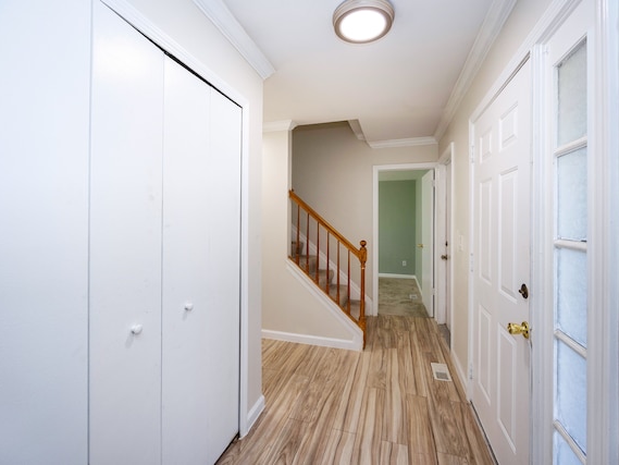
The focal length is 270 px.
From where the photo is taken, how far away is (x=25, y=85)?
662 mm

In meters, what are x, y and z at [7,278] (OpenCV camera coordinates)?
(-0.72, 0.11, 0.65)

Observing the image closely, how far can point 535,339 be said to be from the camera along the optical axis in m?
1.08

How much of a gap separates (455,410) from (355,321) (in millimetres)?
1143

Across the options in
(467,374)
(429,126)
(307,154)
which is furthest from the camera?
(307,154)

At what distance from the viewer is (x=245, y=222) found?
1.66 m

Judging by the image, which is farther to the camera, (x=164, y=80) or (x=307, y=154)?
(x=307, y=154)

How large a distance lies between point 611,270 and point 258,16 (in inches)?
70.0

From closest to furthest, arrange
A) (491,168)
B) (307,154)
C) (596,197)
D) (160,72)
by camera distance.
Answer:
(596,197) → (160,72) → (491,168) → (307,154)

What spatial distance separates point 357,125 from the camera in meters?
3.27

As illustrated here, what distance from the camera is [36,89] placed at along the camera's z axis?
26.8 inches

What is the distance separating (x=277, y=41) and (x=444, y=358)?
2958 millimetres

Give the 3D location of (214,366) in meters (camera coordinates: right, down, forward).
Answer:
(-0.50, 0.70, 1.42)

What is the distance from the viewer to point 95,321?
84 centimetres

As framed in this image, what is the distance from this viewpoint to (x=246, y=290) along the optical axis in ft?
5.50

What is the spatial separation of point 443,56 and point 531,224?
1.31 m

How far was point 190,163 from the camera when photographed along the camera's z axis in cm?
123

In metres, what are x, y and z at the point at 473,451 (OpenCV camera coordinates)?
(0.92, 1.23, 1.53)

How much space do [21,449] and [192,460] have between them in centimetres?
80

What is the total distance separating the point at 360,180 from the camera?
152 inches

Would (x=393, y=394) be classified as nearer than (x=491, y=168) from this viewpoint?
No

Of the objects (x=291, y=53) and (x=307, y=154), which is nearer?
(x=291, y=53)

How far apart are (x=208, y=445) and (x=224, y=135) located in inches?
63.3
